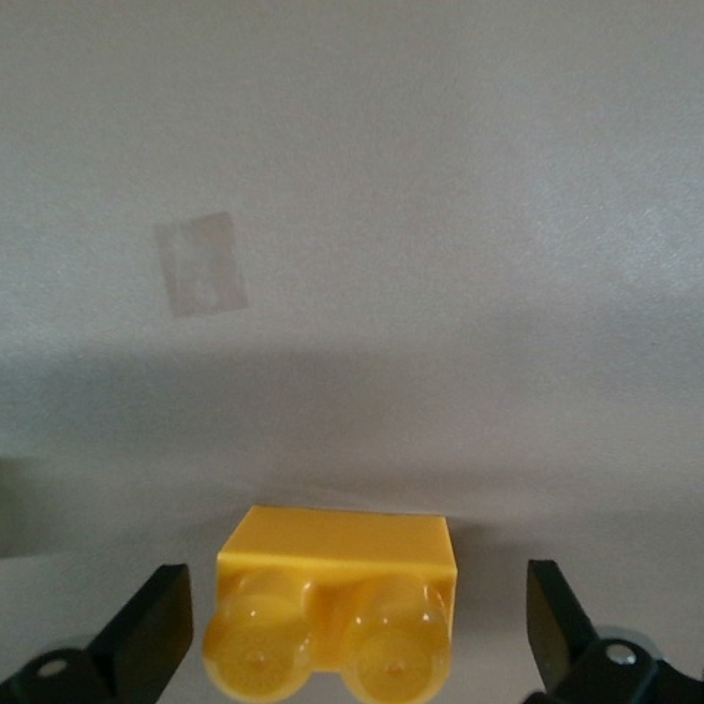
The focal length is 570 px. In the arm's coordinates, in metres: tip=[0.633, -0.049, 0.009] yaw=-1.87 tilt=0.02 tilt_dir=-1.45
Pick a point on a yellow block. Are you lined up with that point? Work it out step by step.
Yellow block: pixel (345, 593)
Spot straight below the gripper: (361, 573)
Error right in the image ≈ -0.004 m
Error up in the image ≈ 0.003 m
Image right, in the arm's axes = (cos(yaw), sin(yaw)) = (cos(-1.87), sin(-1.87)) = (-0.295, -0.956)
Image up, in the arm's axes = (-sin(yaw), cos(yaw)) = (0.956, -0.295)
Move = error right * image right + error up * image up = -0.004 * (-0.295, -0.956) + 0.003 * (0.956, -0.295) = (0.004, 0.003) m
New position = tip + move = (0.633, -0.049) + (0.004, 0.003) = (0.637, -0.046) m
Length of the move = sqrt(0.004^2 + 0.003^2) = 0.005 m
Lined up (within 0.02 m)? 0.005 < 0.02, so yes
